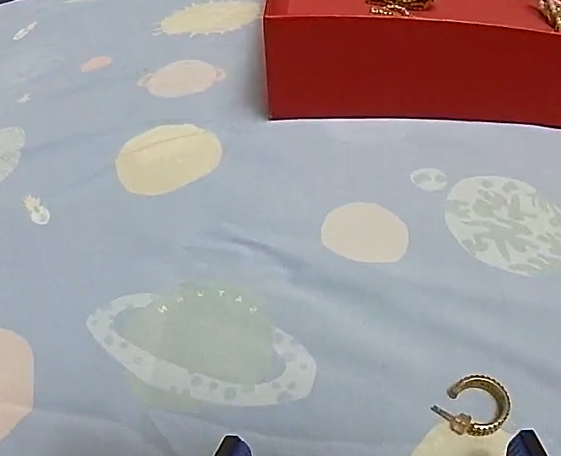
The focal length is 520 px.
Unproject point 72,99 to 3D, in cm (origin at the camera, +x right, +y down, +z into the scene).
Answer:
(-11.2, -7.1, 25.7)

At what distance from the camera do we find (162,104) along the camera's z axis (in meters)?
0.24

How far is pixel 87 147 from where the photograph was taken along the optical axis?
0.23m

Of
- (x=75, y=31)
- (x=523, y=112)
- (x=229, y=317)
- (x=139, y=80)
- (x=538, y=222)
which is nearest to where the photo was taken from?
(x=229, y=317)

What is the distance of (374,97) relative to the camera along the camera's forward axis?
0.22 metres

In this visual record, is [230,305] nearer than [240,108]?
Yes

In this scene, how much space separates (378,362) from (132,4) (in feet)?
1.02

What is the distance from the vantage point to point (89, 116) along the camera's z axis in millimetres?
243

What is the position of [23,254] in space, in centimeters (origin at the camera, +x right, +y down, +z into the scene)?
(-10.0, 0.6, 18.4)

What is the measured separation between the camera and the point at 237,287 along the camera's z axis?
0.544 ft

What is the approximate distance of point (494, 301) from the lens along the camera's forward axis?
15.5 cm

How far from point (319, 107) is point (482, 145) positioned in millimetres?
71

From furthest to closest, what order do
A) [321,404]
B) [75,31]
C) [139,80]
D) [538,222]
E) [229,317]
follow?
[75,31], [139,80], [538,222], [229,317], [321,404]

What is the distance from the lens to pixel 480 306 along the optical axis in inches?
6.08

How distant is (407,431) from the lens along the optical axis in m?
0.13

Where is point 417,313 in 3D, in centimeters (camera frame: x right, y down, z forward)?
(4.2, 2.6, 15.4)

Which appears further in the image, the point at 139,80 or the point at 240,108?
the point at 139,80

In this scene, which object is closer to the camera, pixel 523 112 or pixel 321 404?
pixel 321 404

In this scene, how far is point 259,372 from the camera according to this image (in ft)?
0.47

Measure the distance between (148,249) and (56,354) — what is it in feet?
0.16

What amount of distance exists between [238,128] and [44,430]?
14.3 centimetres

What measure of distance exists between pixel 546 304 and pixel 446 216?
4.8cm

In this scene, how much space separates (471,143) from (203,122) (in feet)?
0.38
